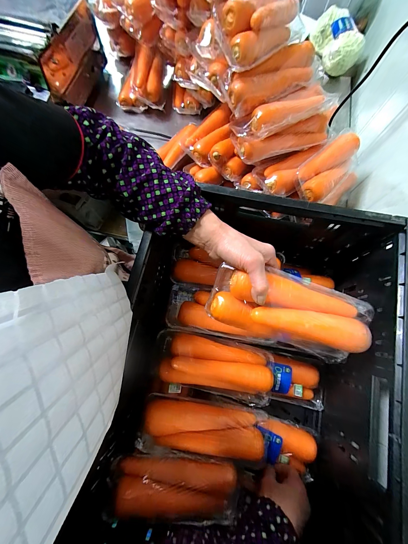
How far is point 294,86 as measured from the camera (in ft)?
1.47

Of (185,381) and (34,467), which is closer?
(34,467)

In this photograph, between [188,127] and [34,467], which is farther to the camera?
[188,127]

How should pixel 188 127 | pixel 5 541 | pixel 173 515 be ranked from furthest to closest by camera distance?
1. pixel 188 127
2. pixel 173 515
3. pixel 5 541

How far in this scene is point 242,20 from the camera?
0.37 metres

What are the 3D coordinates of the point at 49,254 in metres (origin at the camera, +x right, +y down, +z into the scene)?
(-0.149, -0.017, 0.208)

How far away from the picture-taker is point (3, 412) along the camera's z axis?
0.11m

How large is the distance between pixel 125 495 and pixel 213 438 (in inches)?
6.55

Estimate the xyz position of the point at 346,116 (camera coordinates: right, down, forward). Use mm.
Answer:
(485, -528, 734)

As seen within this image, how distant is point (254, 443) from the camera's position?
374mm

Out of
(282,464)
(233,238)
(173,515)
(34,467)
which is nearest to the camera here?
(34,467)

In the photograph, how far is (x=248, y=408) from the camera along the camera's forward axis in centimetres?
41.1

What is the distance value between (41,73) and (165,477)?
91.3 cm

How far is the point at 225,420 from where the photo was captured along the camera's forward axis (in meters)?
0.39

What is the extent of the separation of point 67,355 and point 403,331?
391mm

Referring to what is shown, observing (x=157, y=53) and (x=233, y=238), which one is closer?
(x=233, y=238)

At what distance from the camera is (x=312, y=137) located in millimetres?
469

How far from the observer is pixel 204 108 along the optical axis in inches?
26.10

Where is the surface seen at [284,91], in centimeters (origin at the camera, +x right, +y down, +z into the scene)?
(15.8, -35.7, 42.6)

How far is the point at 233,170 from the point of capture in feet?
1.70

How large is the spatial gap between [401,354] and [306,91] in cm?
52.1

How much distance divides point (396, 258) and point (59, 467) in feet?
1.49

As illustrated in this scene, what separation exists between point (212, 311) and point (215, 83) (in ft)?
1.53
